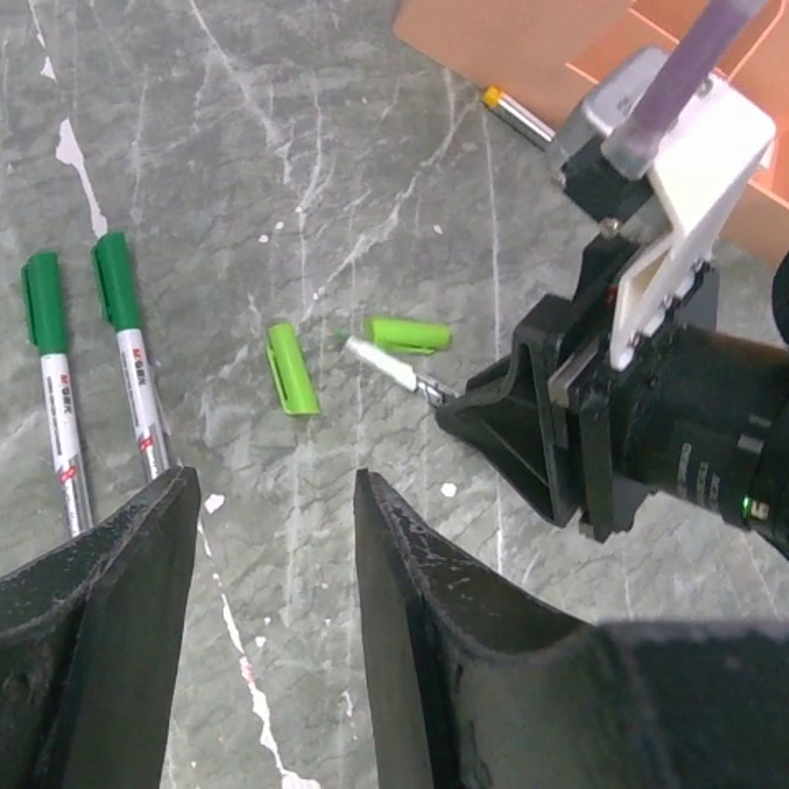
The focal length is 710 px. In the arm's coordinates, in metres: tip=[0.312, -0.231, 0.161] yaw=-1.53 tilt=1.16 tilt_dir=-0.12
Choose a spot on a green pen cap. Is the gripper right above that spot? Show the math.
Green pen cap: pixel (285, 352)
Where the gripper would land: (162, 524)
Offset right in the picture ≈ 0.047 m
Offset up in the picture ≈ 0.075 m
Picture right, in the arm's axes = (cos(yaw), sin(yaw)) = (cos(-1.53), sin(-1.53)) = (0.041, -0.999)
Picture up, in the arm's axes = (-sin(yaw), cos(yaw)) = (0.999, 0.041)
Move = offset right × picture right + offset up × picture up = 0.047 × (0.041, -0.999) + 0.075 × (0.999, 0.041) = (0.077, -0.044) m
Goal = tip + move = (0.312, -0.231) + (0.077, -0.044) = (0.389, -0.275) m
Distance to move = √(0.077² + (-0.044)²) = 0.089 m
Lined up (within 0.02 m)? 0.089 ≥ 0.02, so no
